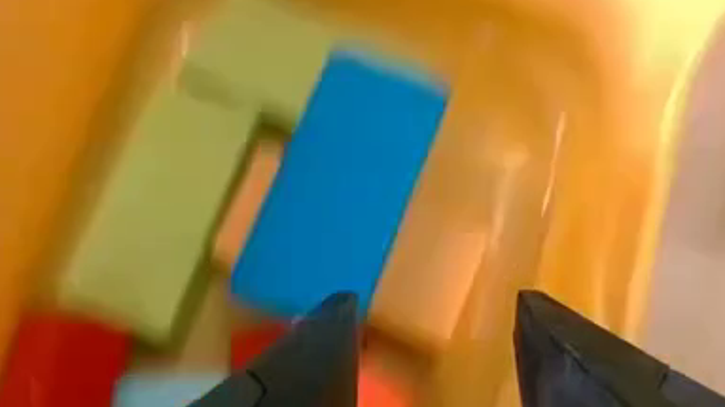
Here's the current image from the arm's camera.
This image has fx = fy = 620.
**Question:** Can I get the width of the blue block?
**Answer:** The physical width of the blue block comes out to 1.2 in.

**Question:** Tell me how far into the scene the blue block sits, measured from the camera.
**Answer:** The distance from the camera to the blue block is 5.3 in.

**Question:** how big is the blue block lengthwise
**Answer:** At its longest, the blue block measures roughly 2.3 in.

